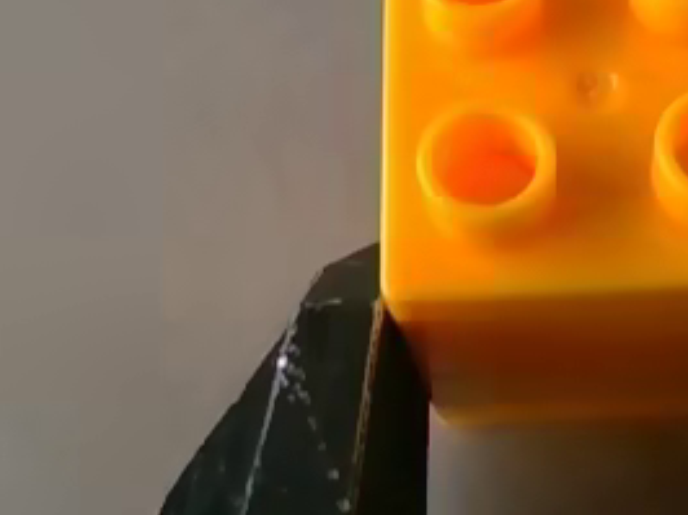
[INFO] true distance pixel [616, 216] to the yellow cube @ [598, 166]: 5 millimeters
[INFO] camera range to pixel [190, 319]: 118 millimeters
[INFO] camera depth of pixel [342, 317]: 77 millimeters
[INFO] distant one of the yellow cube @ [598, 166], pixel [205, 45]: pixel [205, 45]
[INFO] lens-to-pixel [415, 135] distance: 81 millimeters
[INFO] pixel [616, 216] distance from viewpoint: 73 millimeters
